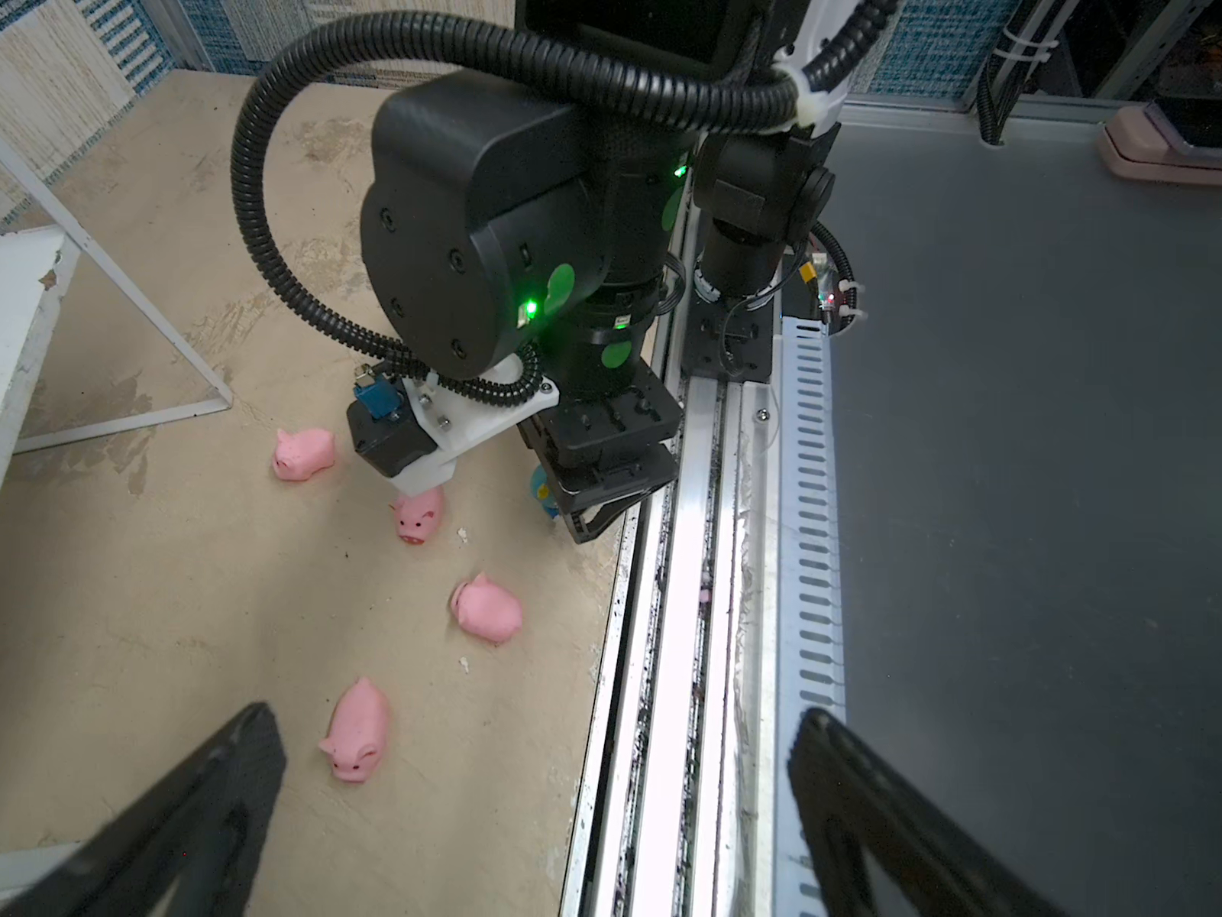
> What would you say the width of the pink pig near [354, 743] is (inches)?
1.3
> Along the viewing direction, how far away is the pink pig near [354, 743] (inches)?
11.2
